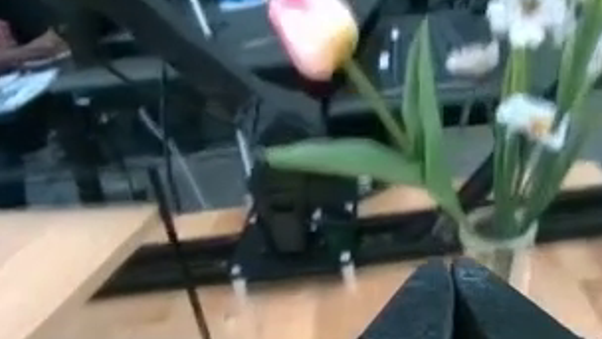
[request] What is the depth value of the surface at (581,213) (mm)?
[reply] It's 621 mm away.
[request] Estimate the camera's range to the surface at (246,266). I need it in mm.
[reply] 639 mm from the camera.
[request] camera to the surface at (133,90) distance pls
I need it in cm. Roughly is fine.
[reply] It's about 100 cm away.
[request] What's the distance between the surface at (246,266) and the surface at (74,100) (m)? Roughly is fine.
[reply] Approximately 0.55 m.
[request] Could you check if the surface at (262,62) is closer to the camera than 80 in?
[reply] Yes
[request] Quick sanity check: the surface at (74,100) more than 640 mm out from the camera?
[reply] Yes
